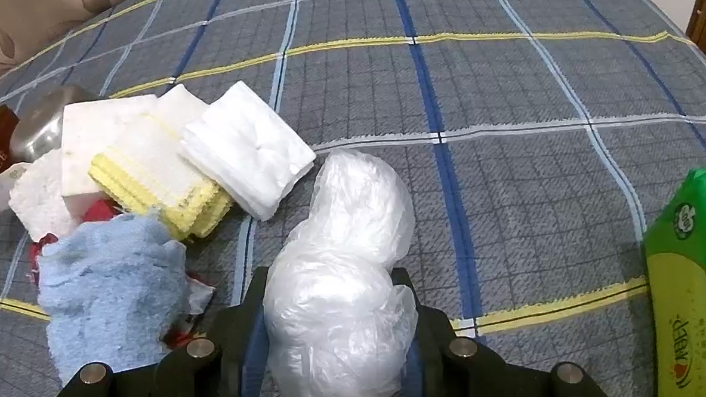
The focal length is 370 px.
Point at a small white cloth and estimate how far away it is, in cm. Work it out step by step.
Pixel: (237, 143)
Opposite edges: (205, 111), (291, 188)
Span in pixels = √((291 - 205)² + (188 - 111)²) = 115 px
True span ≈ 5.9 cm
Distance = focal length × true span / span in pixels = 370 × 5.9 / 115 = 19.0 cm
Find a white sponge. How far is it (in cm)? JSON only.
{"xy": [92, 125], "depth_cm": 18.9}
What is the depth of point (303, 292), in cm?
9.3
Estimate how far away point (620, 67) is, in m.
0.216
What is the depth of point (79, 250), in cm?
12.7
